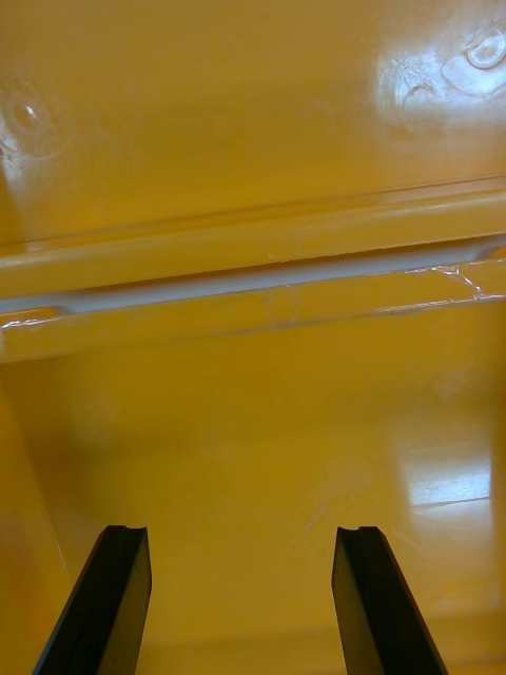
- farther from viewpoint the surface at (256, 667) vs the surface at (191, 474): surface at (256, 667)
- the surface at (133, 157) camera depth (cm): 19.5
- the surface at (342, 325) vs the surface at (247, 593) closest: surface at (342, 325)
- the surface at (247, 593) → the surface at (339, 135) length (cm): 27.4
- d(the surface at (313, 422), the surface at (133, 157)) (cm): 16.5
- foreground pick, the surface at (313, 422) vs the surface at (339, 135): surface at (339, 135)
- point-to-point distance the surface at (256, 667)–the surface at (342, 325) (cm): 24.9
